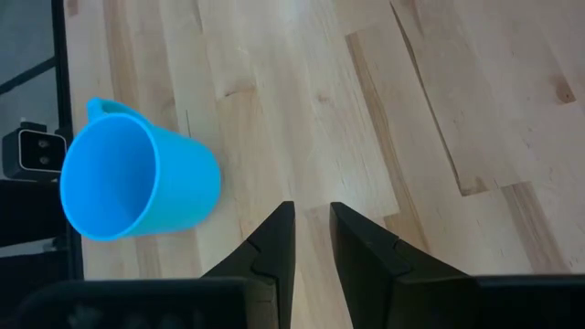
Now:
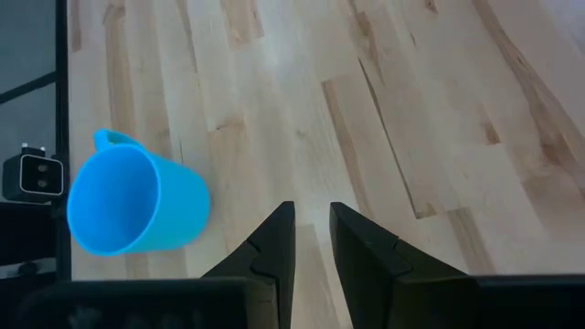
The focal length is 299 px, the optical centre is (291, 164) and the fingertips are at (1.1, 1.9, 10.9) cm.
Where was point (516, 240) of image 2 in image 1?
out of view
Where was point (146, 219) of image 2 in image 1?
[145, 200]
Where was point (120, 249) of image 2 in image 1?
[118, 234]
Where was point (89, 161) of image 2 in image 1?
[81, 133]
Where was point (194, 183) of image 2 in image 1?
[201, 157]
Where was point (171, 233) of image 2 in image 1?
[175, 214]
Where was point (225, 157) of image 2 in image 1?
[236, 128]
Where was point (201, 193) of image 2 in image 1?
[210, 168]
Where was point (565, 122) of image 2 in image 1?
out of view
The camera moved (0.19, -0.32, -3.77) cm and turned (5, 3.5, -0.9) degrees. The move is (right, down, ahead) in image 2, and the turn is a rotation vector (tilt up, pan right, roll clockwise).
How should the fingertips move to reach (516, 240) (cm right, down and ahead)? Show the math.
Match in image 1: out of view, so can't triangulate
Depth by eye ≈ 23.2 cm
Right of the camera ≈ 17.8 cm
Down from the camera ≈ 6.0 cm
From the fingertips = (right, down, depth) - fingertips = (17.8, 6.0, 23.2) - (1.1, 1.9, 10.9) = (16.7, 4.1, 12.3) cm
Is that point where the fingertips would close? no
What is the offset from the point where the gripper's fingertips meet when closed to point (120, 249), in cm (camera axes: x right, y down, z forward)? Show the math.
Match in image 1: (118, 234)
Lens distortion: small
Corrected for the turn = (118, 234) rotated by (-5, -3.5, 0.9) degrees = (87, 262)
Shift in x = 87 - 120 = -33 px
Pixels from centre = 87 - 291 = -204 px
Depth = (focal length × move right - pixels from centre × move ahead) / shift = (299 × 0.19 - (-204) × (-3.77)) / (-33) = (56.81 - 769.08) / (-33) = -712.27 / (-33) = 21.6 cm
Right of the camera ≈ -12.5 cm
Down from the camera ≈ 6.3 cm
From the fingertips = (right, down, depth) - fingertips = (-12.5, 6.3, 21.6) - (1.1, 1.9, 10.9) = (-13.6, 4.4, 10.7) cm
Is that point where the fingertips would close? no
